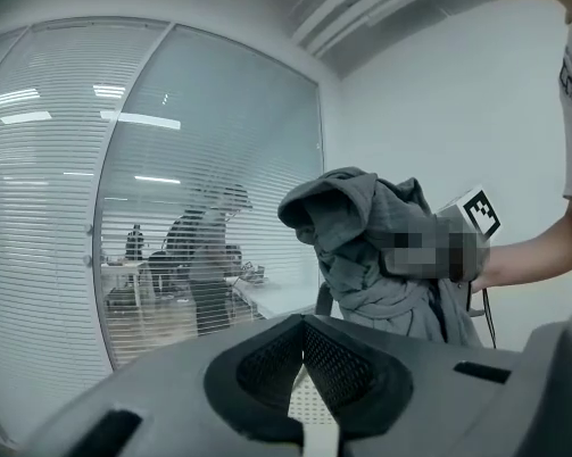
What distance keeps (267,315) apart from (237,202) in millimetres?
559

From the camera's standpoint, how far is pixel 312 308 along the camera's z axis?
93.6 centimetres

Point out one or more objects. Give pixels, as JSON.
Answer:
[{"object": "lifted clothes", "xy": [374, 248]}]

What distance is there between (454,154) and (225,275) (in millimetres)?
1307

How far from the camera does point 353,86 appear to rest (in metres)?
1.158

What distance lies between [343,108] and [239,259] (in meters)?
1.424

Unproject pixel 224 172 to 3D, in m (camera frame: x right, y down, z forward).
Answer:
(-0.271, -0.246, 0.720)

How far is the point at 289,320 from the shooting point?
0.097 meters

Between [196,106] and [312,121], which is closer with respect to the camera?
[196,106]

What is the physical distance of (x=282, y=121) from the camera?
0.893 meters

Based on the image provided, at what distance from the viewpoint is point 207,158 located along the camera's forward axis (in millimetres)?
681

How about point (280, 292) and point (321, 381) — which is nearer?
point (321, 381)

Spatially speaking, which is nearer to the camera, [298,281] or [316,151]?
[298,281]

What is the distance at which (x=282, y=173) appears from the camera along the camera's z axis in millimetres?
874

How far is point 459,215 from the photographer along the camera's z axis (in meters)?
0.139

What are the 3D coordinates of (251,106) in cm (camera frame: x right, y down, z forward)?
(-18.9, -64.4, 79.5)

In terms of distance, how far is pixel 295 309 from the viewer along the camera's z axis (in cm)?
87.7

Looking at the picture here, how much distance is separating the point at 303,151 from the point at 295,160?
0.095 meters
